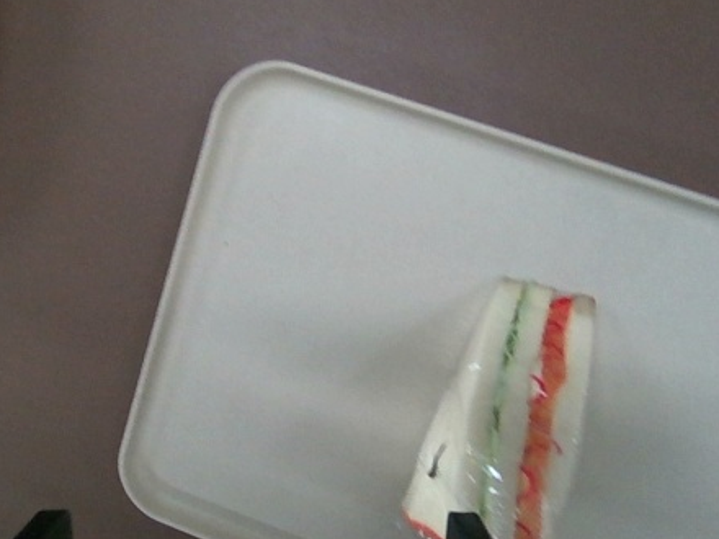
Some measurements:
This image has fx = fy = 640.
(1) What distance is the spot at (587, 459) from the camera at?
Solution: 33.0 cm
(2) Is it more than 60 cm from the camera to the spot at (453, 200)? Return a boolean.
Solution: False
(3) distance from camera to the spot at (33, 523)?
Solution: 12.9 cm
(4) Camera-to-spot at (293, 46) range?
Solution: 32.7 cm
